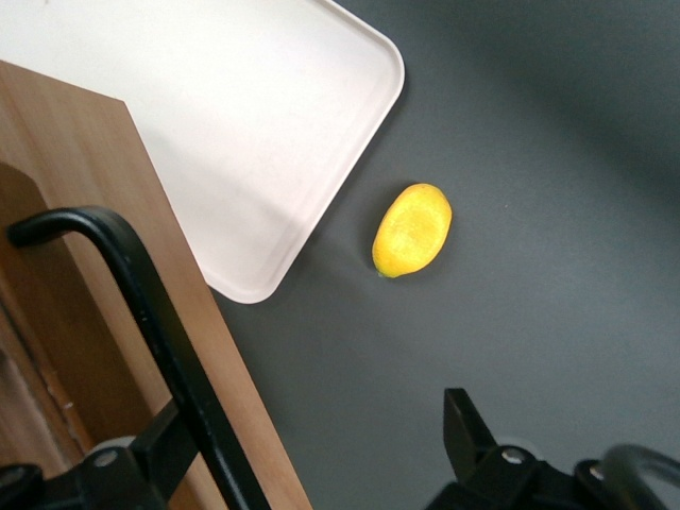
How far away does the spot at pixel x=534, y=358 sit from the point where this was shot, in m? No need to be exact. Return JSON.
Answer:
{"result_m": 0.39}
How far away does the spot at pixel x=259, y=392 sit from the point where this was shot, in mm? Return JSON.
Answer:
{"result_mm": 421}
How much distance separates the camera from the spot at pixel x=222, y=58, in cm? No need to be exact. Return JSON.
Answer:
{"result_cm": 36}
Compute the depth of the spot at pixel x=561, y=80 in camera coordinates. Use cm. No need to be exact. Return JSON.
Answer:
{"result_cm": 34}
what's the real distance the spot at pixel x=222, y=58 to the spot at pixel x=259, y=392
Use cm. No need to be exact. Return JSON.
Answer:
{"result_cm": 32}
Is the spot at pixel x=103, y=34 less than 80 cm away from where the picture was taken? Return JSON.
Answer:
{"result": true}
